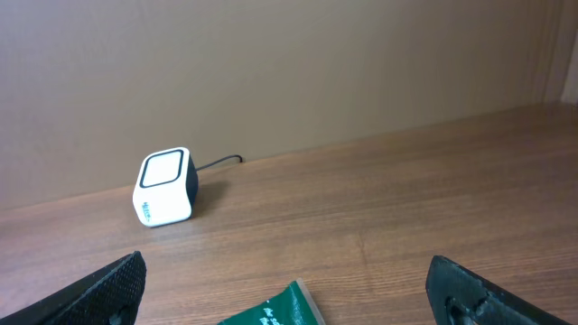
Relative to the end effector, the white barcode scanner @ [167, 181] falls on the left.
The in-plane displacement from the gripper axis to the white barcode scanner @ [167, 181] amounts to 19.4 centimeters to the left and 15.5 centimeters down.
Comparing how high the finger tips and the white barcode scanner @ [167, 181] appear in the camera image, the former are lower.
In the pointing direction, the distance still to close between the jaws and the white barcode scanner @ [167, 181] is 34.2 centimeters.
